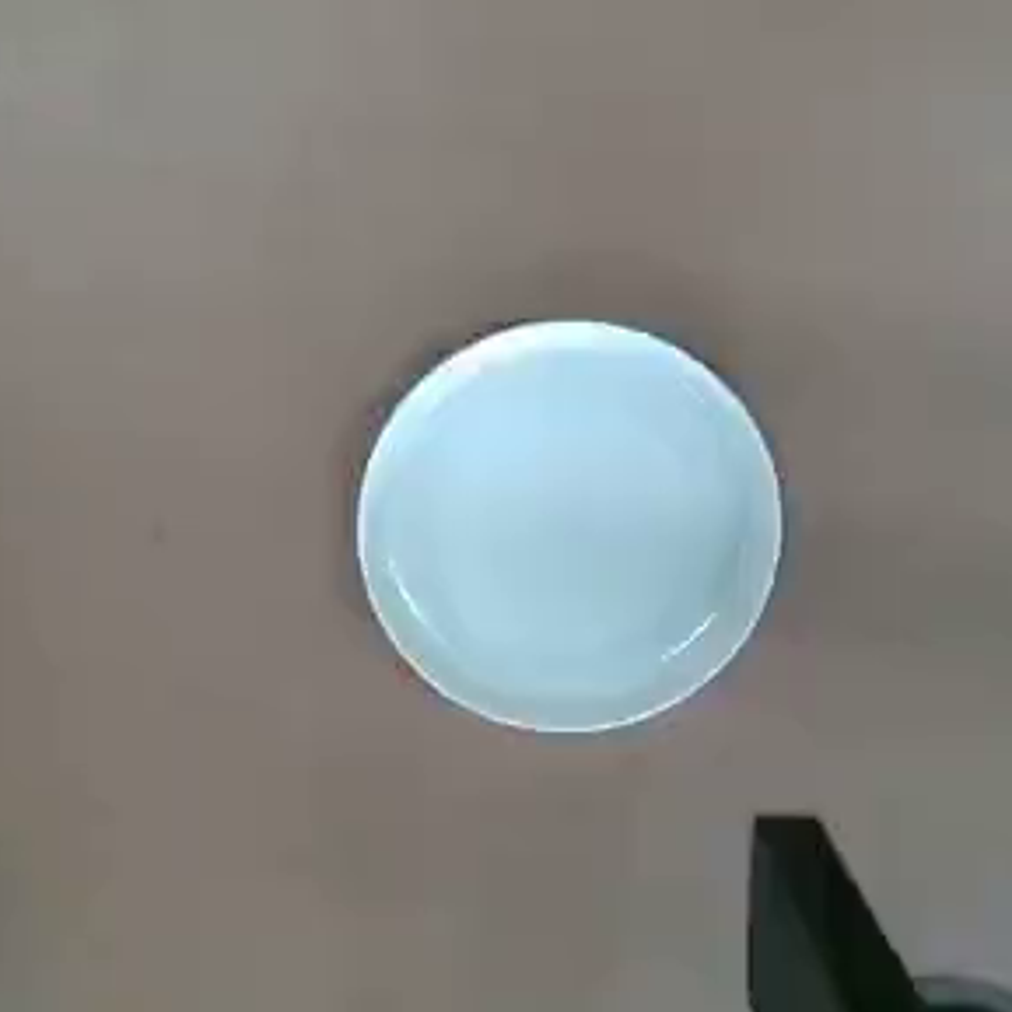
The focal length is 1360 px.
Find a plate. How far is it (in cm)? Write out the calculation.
Pixel: (569, 530)
Opposite edges: (358, 527), (782, 527)
Span in pixels = 782 − 358 = 424 px
Actual span ≈ 18.5 cm
Depth = focal length × actual span ÷ span in pixels = 1360 × 18.5 ÷ 424 = 59.3 cm
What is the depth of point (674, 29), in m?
0.579
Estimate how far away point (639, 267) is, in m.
0.595
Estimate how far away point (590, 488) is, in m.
0.600
